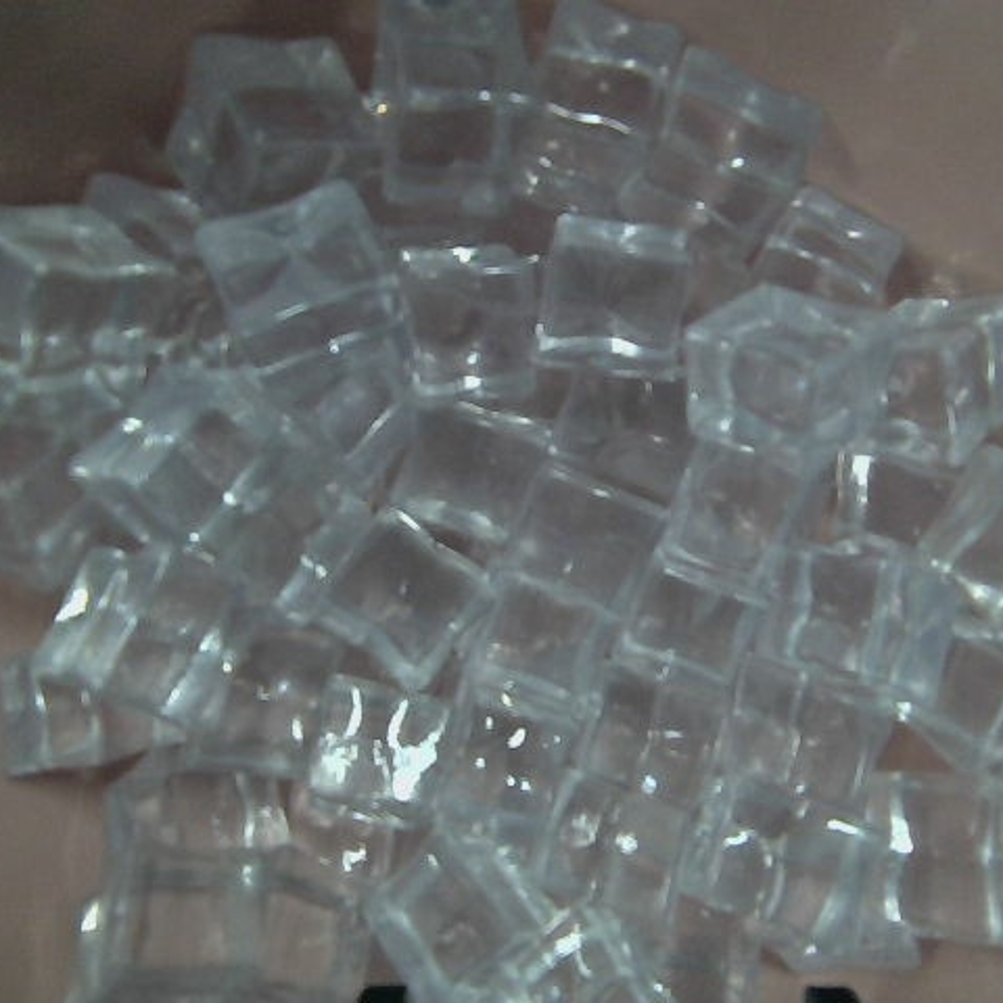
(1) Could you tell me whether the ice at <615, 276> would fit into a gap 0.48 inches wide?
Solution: no
